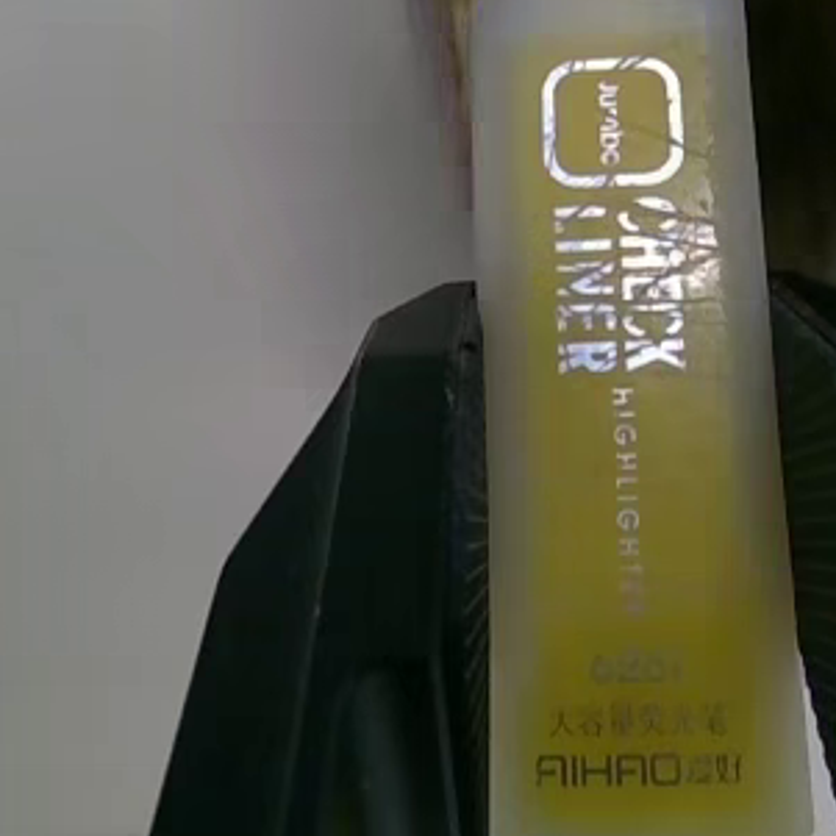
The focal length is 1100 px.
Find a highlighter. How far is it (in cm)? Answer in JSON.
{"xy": [626, 284], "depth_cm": 8.4}
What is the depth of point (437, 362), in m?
0.079
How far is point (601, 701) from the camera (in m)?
0.079
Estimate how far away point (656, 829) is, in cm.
7.8
